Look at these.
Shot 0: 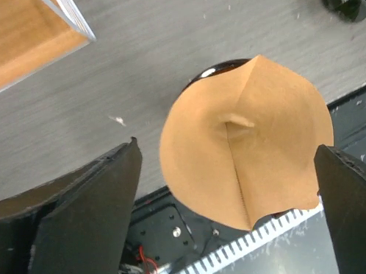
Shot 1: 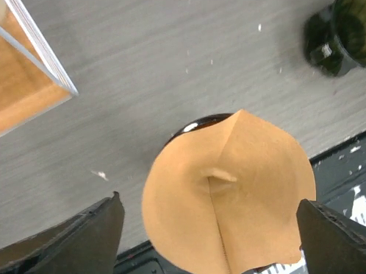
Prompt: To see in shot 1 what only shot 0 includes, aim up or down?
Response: Down.

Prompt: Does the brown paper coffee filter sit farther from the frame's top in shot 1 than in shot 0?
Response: Yes.

